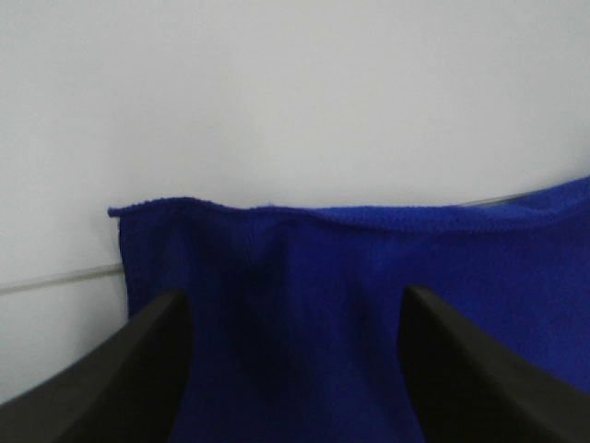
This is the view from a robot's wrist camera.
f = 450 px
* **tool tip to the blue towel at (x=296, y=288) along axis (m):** 0.047
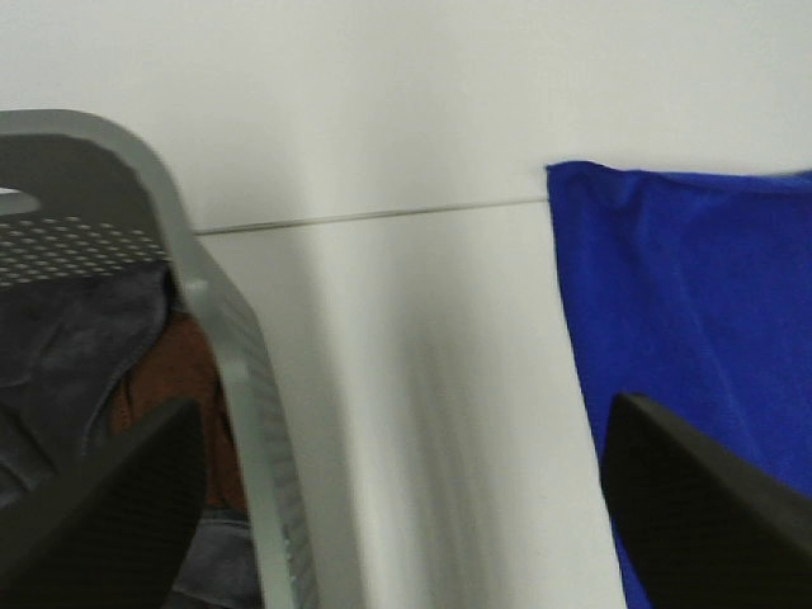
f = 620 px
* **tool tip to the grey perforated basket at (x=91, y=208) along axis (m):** 0.162
